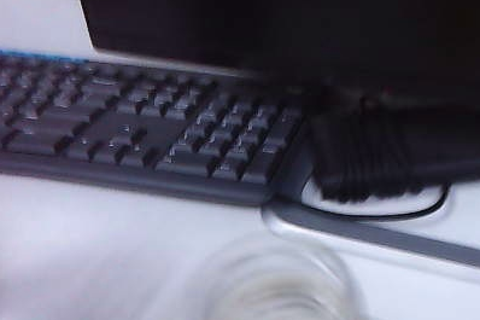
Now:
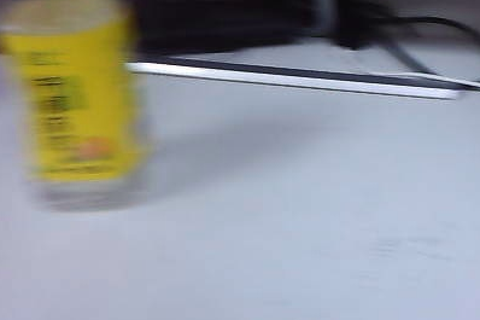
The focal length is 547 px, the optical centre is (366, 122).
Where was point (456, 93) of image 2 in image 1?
out of view
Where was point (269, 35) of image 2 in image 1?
out of view
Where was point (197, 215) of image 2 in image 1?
out of view
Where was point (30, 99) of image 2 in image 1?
out of view
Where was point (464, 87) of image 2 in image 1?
out of view
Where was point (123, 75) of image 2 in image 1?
out of view
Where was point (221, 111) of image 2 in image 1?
out of view
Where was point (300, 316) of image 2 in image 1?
out of view
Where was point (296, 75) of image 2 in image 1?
out of view
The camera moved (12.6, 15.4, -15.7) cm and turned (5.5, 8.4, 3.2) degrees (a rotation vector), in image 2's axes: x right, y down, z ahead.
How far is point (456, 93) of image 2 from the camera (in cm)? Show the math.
Same point in image 1: out of view, so can't triangulate
Depth ≈ 46.0 cm
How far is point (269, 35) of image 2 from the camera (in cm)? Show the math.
Same point in image 1: out of view, so can't triangulate
Depth ≈ 53.9 cm
